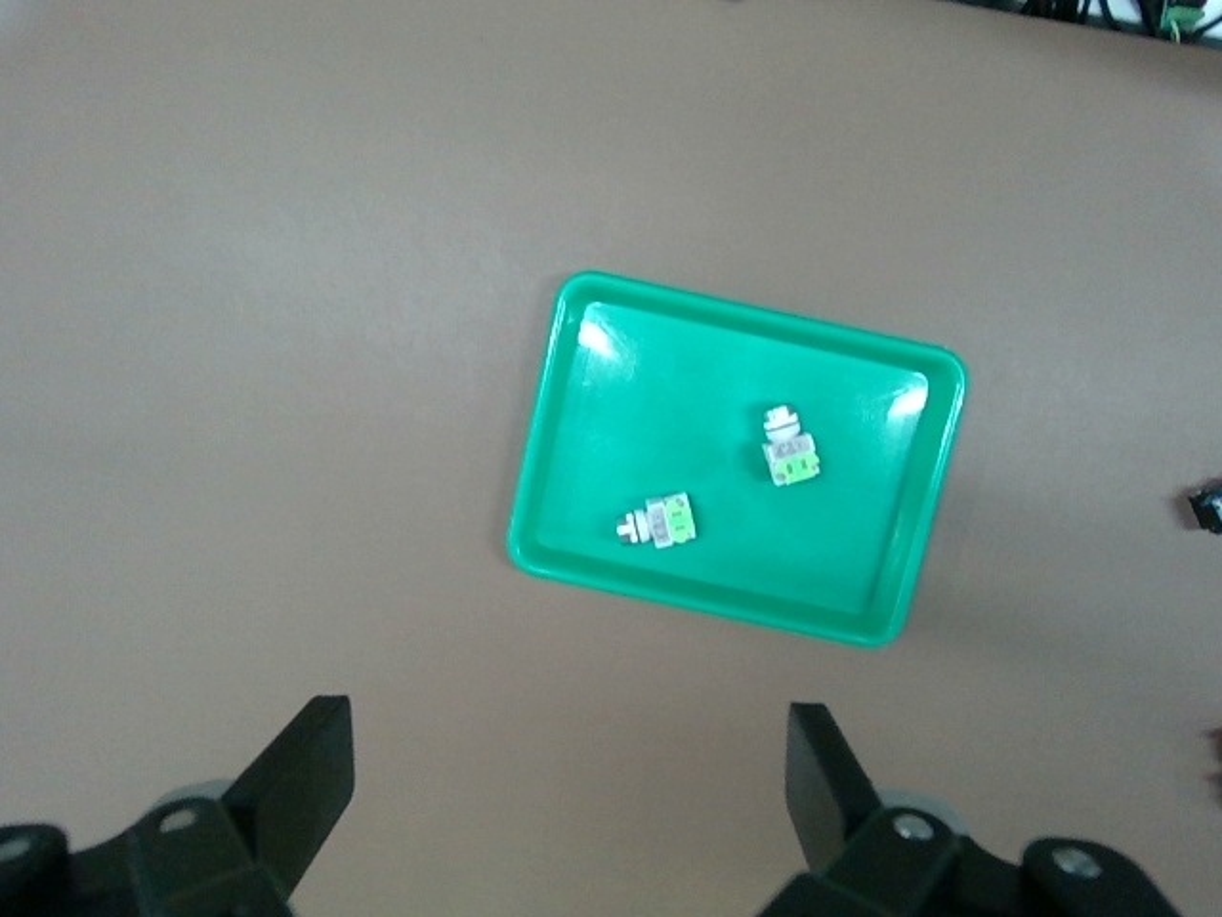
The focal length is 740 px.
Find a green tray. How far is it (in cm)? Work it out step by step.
Location: (659, 381)
Opposite edges: (533, 416), (934, 504)
Apparent span = √((934 − 533)² + (504 − 416)²) = 411 px
Actual span ≈ 33.8 cm
Distance = focal length × actual span ÷ apparent span = 740 × 33.8 ÷ 411 = 60.9 cm
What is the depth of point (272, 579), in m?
0.650
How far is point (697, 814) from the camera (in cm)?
66.7
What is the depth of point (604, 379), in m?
0.622
